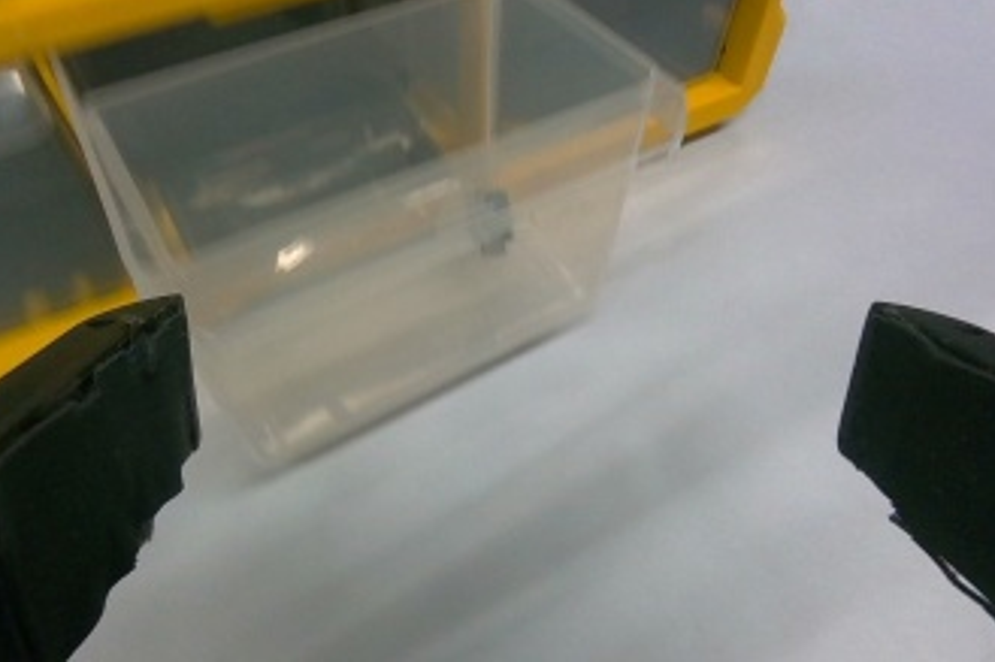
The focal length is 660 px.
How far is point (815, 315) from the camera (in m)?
0.232
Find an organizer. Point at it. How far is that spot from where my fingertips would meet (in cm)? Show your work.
Where the fingertips would meet: pixel (512, 343), depth ≈ 11.4 cm
Organizer: pixel (364, 170), depth ≈ 22.2 cm
Ahead = object depth − fingertip depth = 22.2 − 11.4 = 10.8 cm
Right of the fingertips ≈ -4.1 cm
Down from the fingertips ≈ -5.1 cm
Distance = √(ahead² + right² + down²) = √(10.8² + (-4.1)² + (-5.1)²) = 12.6 cm
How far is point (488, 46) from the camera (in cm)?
20.1
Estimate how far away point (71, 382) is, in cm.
6.7
